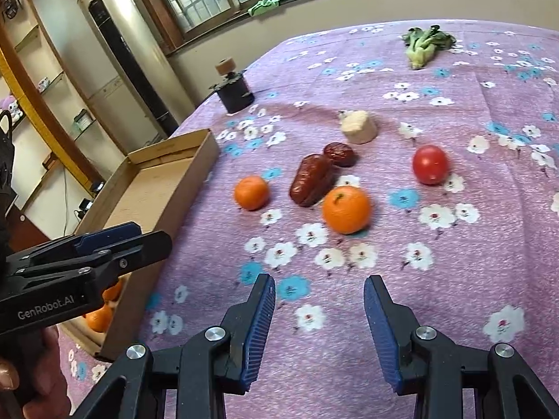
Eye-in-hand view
Question: For which would a laser rangefinder at the camera measure a shorter light flight time: the tall silver air conditioner or the red tomato at (431, 167)?
(1) the tall silver air conditioner
(2) the red tomato
Answer: 2

Question: If the photo were rotated 180 degrees, would the tangerine at (347, 205) be to the left or right of the tall silver air conditioner?
(1) right
(2) left
Answer: 2

Question: Rotate this image 180 degrees: would the tall silver air conditioner then appear lower than the red tomato at (431, 167)?
(1) yes
(2) no
Answer: 1

Question: If a robot misplaced the tangerine at (347, 205) onto the red tomato at (431, 167)'s location, which direction in the image fixes it, right or left?
(1) right
(2) left
Answer: 2

Question: If tape were laid horizontally from the left edge of the picture, which would it reach using less tape, the tall silver air conditioner or the red tomato at (431, 167)?
(1) the red tomato
(2) the tall silver air conditioner
Answer: 2

